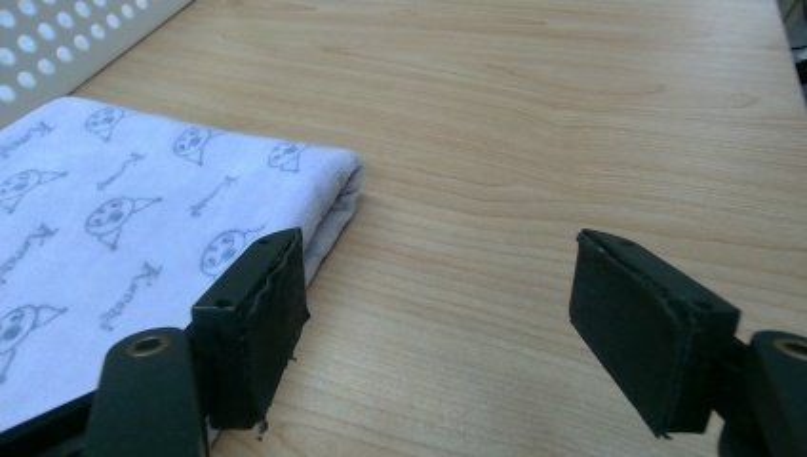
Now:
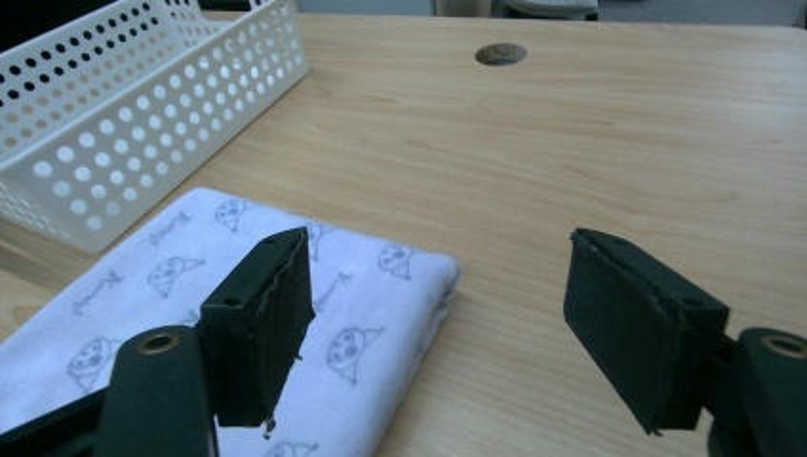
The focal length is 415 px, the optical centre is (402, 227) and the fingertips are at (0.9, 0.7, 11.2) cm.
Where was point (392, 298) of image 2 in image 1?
[277, 193]
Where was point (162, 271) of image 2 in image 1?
[12, 185]
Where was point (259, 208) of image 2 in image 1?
[140, 115]
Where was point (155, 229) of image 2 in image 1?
[5, 140]
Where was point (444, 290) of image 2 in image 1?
[340, 184]
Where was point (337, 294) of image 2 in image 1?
[219, 196]
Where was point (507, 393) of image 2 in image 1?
[412, 294]
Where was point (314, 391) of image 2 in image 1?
[183, 299]
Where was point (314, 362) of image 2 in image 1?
[185, 268]
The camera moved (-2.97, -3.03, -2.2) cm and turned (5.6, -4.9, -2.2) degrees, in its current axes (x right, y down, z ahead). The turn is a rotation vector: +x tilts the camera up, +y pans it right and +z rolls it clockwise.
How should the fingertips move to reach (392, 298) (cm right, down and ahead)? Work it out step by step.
Same point in image 1: (277, 193)
Lens distortion: small
Without the rotation = (277, 193) rotated by (-5.6, 4.9, 2.2) degrees = (316, 230)
Shift in x = 316 − 392 = -76 px
Pixels from centre = 316 − 402 = -86 px
Depth = (focal length × move right − pixels from centre × move ahead) ÷ shift = (415 × (-2.97) − (-86) × (-2.2)) ÷ (-76) = (-1232.55 − 189.2) ÷ (-76) = -1421.75 ÷ (-76) = 18.7 cm
Right of the camera = (x − centre x) × depth ÷ focal length = (392 − 402) × 18.7 ÷ 415 = -0.5 cm
Down from the camera = (y − centre y) × depth ÷ focal length = (298 − 227) × 18.7 ÷ 415 = 3.2 cm
From the fingertips = (right, down, depth) − fingertips = (-0.5, 3.2, 18.7) − (0.9, 0.7, 11.2) = (-1.4, 2.5, 7.5) cm
Between the fingers? no
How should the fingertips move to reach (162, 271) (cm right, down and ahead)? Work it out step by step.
Same point in image 1: (12, 185)
Lens distortion: small
Without the rotation = (12, 185) rotated by (-5.6, 4.9, 2.2) degrees = (77, 214)
Shift in x = 77 − 162 = -85 px
Pixels from centre = 77 − 402 = -325 px
Depth = (focal length × move right − pixels from centre × move ahead) ÷ shift = (415 × (-2.97) − (-325) × (-2.2)) ÷ (-85) = (-1232.55 − 715) ÷ (-85) = -1947.55 ÷ (-85) = 22.9 cm
Right of the camera = (x − centre x) × depth ÷ focal length = (162 − 402) × 22.9 ÷ 415 = -13.2 cm
Down from the camera = (y − centre y) × depth ÷ focal length = (271 − 227) × 22.9 ÷ 415 = 2.4 cm
From the fingertips = (right, down, depth) − fingertips = (-13.2, 2.4, 22.9) − (0.9, 0.7, 11.2) = (-14.1, 1.7, 11.7) cm
Between the fingers? no
